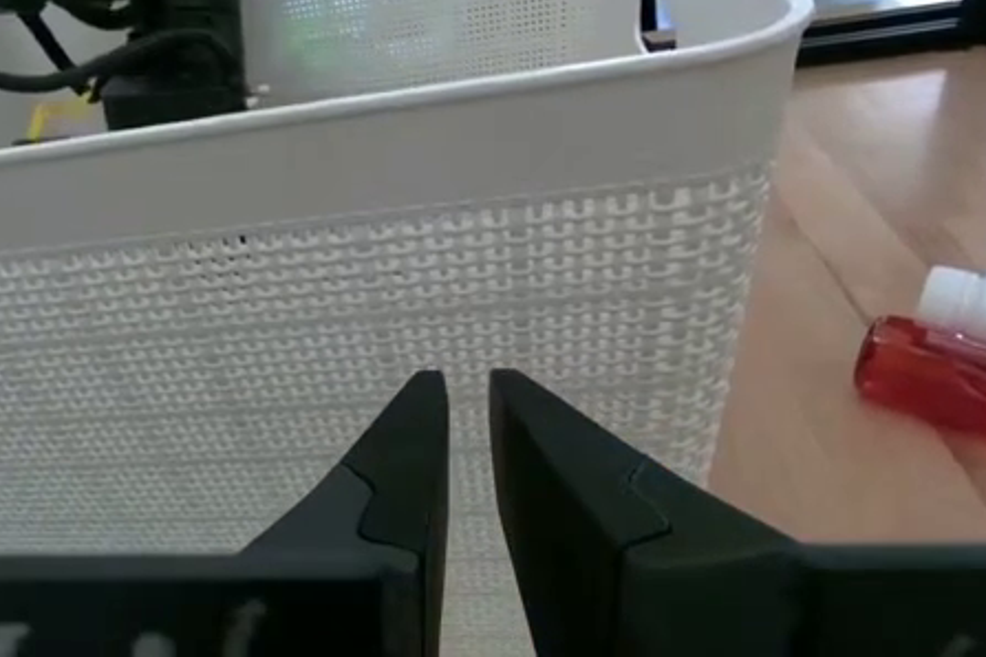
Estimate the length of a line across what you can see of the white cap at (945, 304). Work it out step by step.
True size: about 2.6 cm
Edges: (939, 325), (957, 271)
Size in the image = sqrt((957 - 939)^2 + (325 - 271)^2) = 57 px
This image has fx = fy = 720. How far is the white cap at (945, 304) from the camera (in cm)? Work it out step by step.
Depth = focal length * true size / size in the image = 720 * 2.6 / 57 = 32.8 cm
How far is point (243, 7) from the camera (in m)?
0.392
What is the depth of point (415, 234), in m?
0.135
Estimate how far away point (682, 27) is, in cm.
19.9
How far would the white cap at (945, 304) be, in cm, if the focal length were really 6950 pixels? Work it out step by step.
Depth = focal length * true size / size in the image = 6950 * 2.6 / 57 = 317.0 cm
